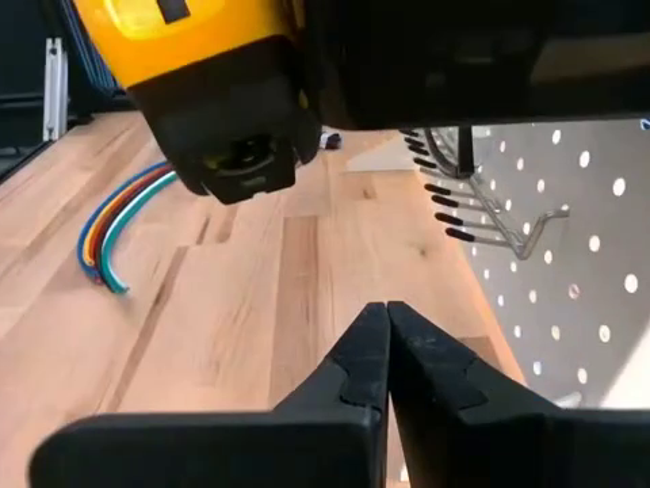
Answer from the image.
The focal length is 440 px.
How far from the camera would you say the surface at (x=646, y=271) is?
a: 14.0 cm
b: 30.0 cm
a: 14.0 cm

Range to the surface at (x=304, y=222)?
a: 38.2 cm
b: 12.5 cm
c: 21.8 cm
a: 38.2 cm

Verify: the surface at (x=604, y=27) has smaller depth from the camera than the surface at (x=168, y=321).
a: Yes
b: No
a: Yes

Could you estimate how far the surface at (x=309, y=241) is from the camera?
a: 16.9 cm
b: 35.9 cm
b: 35.9 cm

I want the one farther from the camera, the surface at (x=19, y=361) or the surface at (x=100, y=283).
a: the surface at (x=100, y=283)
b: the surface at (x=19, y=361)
a: the surface at (x=100, y=283)

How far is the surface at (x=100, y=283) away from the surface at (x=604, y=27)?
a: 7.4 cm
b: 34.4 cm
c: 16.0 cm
b: 34.4 cm

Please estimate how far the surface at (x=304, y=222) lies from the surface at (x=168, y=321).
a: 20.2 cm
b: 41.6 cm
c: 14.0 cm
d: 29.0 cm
c: 14.0 cm

